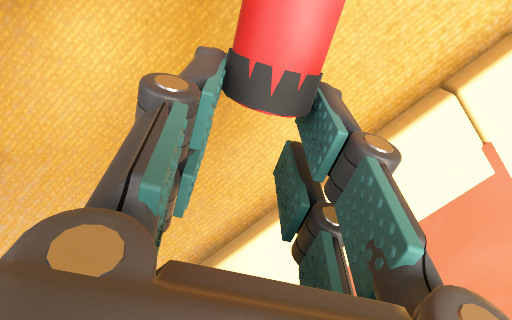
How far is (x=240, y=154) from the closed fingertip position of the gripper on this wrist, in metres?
0.119

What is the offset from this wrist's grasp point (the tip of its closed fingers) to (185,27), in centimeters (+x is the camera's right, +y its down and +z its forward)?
(-4.4, -7.6, 7.5)

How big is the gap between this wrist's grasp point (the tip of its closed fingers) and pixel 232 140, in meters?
0.114

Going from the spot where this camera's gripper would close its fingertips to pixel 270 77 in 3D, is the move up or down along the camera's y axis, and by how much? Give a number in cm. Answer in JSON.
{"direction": "up", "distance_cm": 1.8}

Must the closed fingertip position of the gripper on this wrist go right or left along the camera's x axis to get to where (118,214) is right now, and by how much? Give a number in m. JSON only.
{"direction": "left", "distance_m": 0.018}

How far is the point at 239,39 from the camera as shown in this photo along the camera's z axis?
4.19 inches

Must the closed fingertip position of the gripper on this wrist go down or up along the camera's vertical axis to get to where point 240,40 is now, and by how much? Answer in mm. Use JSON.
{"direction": "up", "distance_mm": 31}

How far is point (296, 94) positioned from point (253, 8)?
3.0 centimetres

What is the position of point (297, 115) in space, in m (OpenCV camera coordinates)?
(0.015, -0.016, 0.114)

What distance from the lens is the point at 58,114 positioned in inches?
8.81

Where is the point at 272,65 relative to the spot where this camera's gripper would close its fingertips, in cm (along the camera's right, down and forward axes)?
(0.6, -2.2, -2.6)

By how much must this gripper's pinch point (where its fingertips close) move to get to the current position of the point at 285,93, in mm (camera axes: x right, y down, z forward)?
(11, -14, -23)

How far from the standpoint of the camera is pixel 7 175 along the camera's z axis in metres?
0.243

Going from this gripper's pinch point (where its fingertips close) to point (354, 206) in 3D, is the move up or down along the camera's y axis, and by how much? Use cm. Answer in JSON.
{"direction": "down", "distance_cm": 2.1}

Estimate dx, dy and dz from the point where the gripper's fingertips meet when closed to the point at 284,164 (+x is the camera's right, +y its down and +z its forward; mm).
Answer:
(14, 11, 12)

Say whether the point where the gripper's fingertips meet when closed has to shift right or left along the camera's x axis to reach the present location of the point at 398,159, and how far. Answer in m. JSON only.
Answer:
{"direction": "right", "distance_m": 0.041}

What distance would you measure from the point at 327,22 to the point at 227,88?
0.040 meters

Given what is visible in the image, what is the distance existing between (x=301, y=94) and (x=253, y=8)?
0.032m

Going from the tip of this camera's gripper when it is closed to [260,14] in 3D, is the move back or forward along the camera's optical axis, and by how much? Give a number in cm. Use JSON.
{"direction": "back", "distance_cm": 3.1}

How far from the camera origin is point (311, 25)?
9.8 cm
